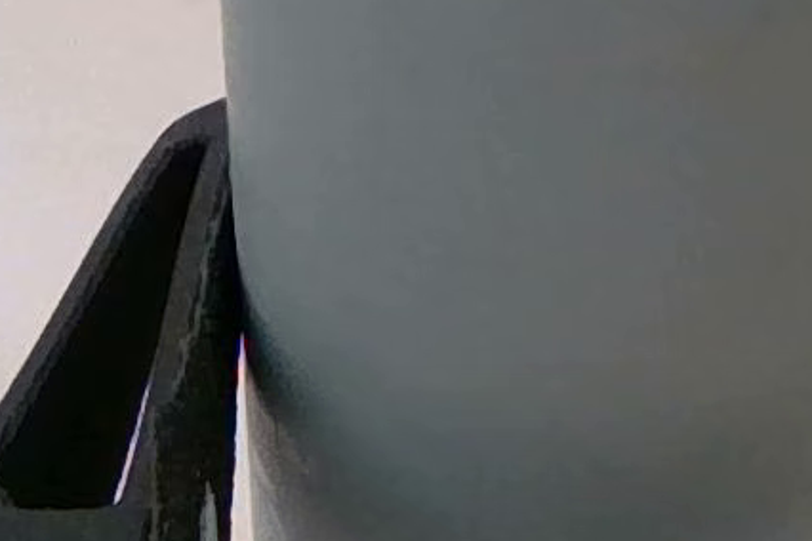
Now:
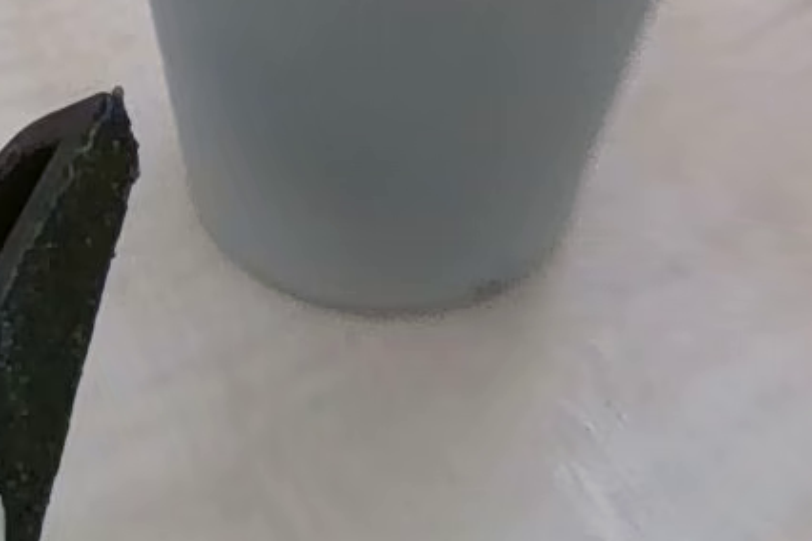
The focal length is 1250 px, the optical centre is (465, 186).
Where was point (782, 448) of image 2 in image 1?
out of view
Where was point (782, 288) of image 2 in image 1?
out of view
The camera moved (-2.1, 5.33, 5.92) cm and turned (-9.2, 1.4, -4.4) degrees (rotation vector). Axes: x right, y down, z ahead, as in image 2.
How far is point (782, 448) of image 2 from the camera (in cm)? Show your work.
In image 1: out of view, so can't triangulate
Estimated depth ~ 16.3 cm
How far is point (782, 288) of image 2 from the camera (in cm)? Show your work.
In image 1: out of view, so can't triangulate
Estimated depth ~ 18.0 cm
